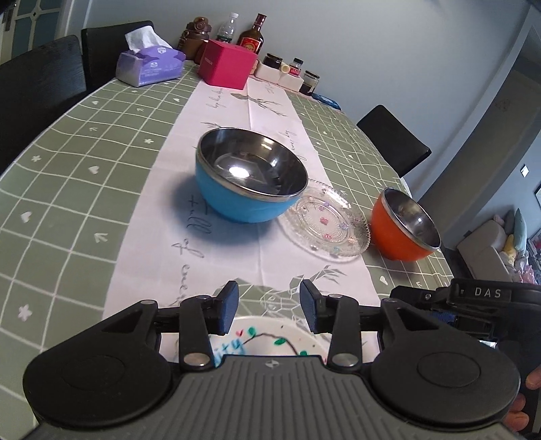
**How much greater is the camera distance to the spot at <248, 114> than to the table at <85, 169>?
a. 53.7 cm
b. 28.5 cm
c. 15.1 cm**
b.

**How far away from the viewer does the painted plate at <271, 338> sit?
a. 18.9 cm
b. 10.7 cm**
a.

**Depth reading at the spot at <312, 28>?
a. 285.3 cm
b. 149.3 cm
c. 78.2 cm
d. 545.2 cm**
c.

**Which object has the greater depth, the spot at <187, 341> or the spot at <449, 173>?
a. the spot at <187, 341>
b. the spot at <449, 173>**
b.

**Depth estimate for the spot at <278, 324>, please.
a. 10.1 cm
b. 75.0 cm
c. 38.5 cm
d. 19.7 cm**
d.

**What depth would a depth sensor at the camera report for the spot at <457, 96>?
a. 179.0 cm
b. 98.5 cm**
b.

